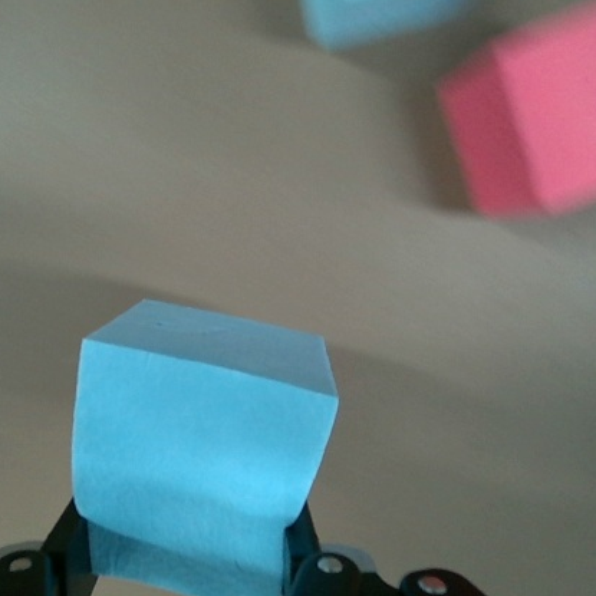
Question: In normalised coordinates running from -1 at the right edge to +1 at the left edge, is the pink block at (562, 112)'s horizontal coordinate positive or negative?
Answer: negative

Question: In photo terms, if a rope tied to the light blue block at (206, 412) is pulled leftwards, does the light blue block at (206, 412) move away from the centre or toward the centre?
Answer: away from the centre

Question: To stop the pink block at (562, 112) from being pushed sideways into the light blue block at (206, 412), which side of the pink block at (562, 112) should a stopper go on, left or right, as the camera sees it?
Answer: left

